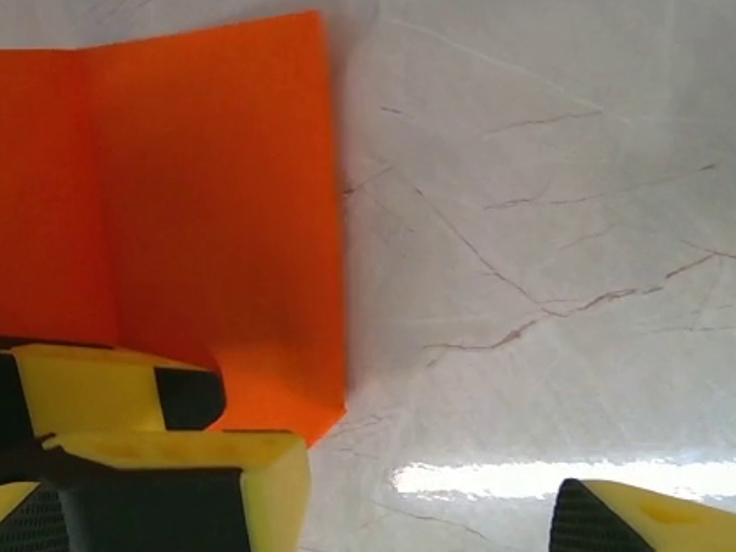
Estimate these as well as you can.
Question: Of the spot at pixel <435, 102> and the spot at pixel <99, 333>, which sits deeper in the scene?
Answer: The spot at pixel <99, 333>

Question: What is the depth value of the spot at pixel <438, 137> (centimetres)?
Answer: 16.3 cm

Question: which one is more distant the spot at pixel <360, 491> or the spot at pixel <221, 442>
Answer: The spot at pixel <360, 491>

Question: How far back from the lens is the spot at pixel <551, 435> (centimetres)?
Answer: 17.0 cm

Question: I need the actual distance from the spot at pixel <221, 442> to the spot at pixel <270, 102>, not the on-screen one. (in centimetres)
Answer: 8.8 cm

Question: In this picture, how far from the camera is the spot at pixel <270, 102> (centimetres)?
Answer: 18.0 cm

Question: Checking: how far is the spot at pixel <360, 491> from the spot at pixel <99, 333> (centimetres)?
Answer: 10.1 cm

